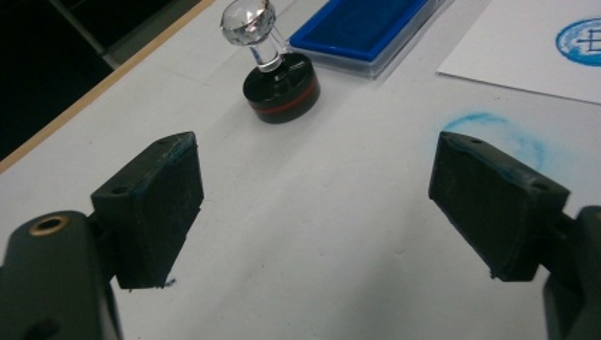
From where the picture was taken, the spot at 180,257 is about 0.178m away.
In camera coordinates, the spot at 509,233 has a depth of 0.074m.
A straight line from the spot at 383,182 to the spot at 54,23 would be 1.626m long.
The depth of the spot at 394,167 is 0.165m.
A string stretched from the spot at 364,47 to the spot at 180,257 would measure 0.181m.
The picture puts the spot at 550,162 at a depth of 0.139m.
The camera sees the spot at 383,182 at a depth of 0.163m.
